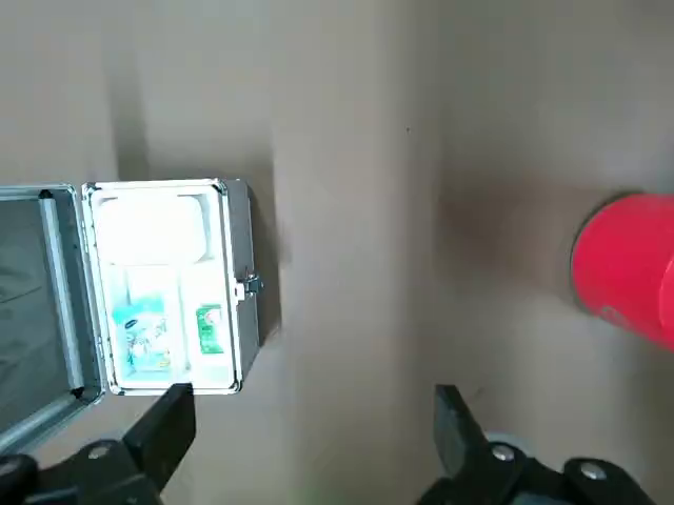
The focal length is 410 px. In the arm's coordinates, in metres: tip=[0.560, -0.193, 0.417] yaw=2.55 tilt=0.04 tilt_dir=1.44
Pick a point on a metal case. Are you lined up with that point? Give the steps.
Metal case: pixel (76, 263)
Where the gripper would land: (332, 246)
Gap right in the picture ≈ -0.286 m
Gap up in the picture ≈ -0.002 m
Picture right, in the arm's axes = (cos(yaw), sin(yaw)) = (cos(2.55), sin(2.55)) = (-0.830, 0.558)
Picture up, in the arm's axes = (-sin(yaw), cos(yaw)) = (-0.558, -0.830)
Move = gap right × picture right + gap up × picture up = -0.286 × (-0.830, 0.558) + (-0.002) × (-0.558, -0.830) = (0.238, -0.158) m
Goal = tip + move = (0.560, -0.193) + (0.238, -0.158) = (0.798, -0.351) m
Distance to move = √(0.238² + (-0.158)²) = 0.286 m
Lined up (within 0.02 m)? 0.286 ≥ 0.02, so no
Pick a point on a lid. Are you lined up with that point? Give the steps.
Lid: pixel (50, 370)
Where the gripper would land: (332, 246)
Gap right in the picture ≈ -0.308 m
Gap up in the picture ≈ -0.115 m
Picture right, in the arm's axes = (cos(yaw), sin(yaw)) = (cos(2.55), sin(2.55)) = (-0.830, 0.558)
Picture up, in the arm's axes = (-sin(yaw), cos(yaw)) = (-0.558, -0.830)
Move = gap right × picture right + gap up × picture up = -0.308 × (-0.830, 0.558) + (-0.115) × (-0.558, -0.830) = (0.320, -0.076) m
Goal = tip + move = (0.560, -0.193) + (0.320, -0.076) = (0.880, -0.269) m
Distance to move = √(0.320² + (-0.076)²) = 0.329 m
Lined up (within 0.02 m)? 0.329 ≥ 0.02, so no
